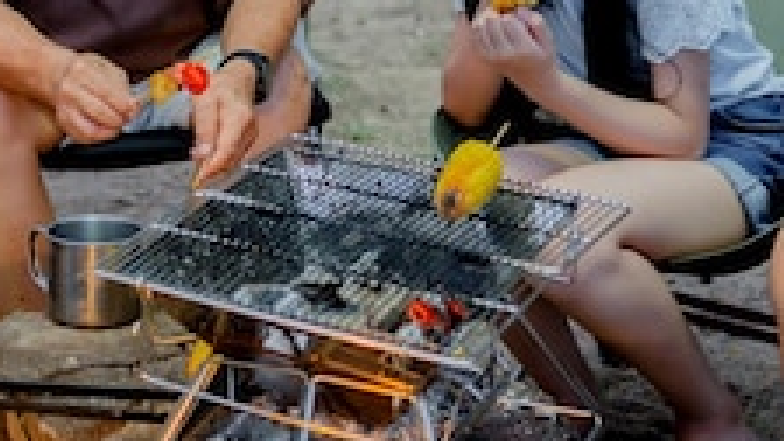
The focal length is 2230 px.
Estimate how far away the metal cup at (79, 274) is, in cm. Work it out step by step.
Endpoints: (84, 214), (84, 330)
Physical span ≈ 16.1 cm
Span in pixels = 330 − 214 = 116 px
Distance from the camera = focal length × physical span / span in pixels = 2230 × 16.1 / 116 = 309.5 cm
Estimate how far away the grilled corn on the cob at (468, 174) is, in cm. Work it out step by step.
Endpoints: (465, 140), (465, 218)
Physical span ≈ 9.9 cm
Span in pixels = 218 − 140 = 78 px
Distance from the camera = focal length × physical span / span in pixels = 2230 × 9.9 / 78 = 283.0 cm
